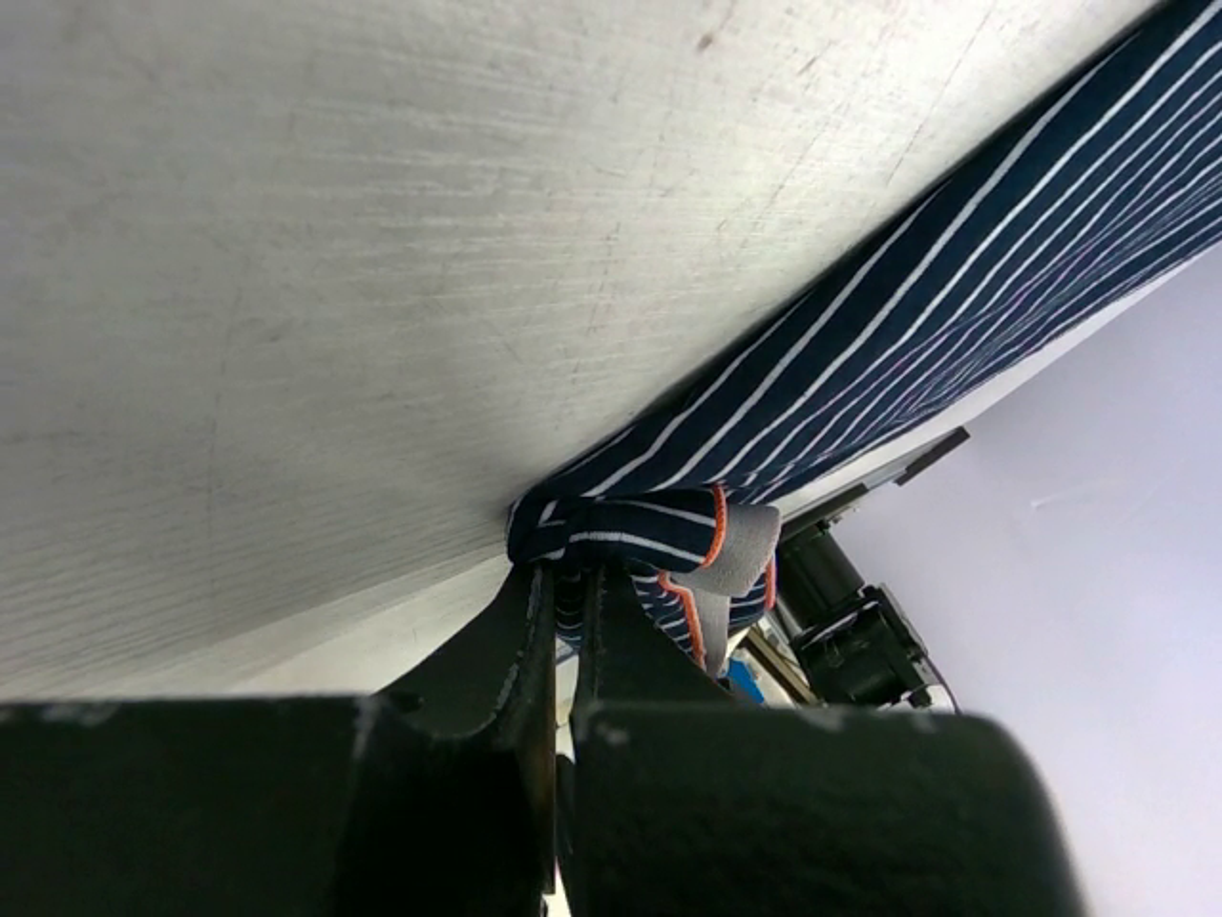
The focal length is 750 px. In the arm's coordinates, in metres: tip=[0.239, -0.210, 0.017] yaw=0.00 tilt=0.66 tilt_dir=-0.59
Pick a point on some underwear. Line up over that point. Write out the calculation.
Underwear: at (917, 325)
Spot straight below the gripper: (558, 517)
Offset right in the picture ≈ 0.063 m
Offset up in the picture ≈ 0.039 m
Picture right, in the arm's axes = (cos(yaw), sin(yaw)) = (cos(0.00), sin(0.00)) = (1.000, 0.000)
Picture up, in the arm's axes = (-sin(yaw), cos(yaw)) = (0.000, 1.000)
Move = offset right × picture right + offset up × picture up = 0.063 × (1.000, 0.000) + 0.039 × (0.000, 1.000) = (0.063, 0.039) m
Goal = tip + move = (0.239, -0.210) + (0.063, 0.039) = (0.302, -0.171) m
Length of the move = √(0.063² + 0.039²) = 0.074 m
Lined up already (within 0.02 m)? 0.074 ≥ 0.02, so no
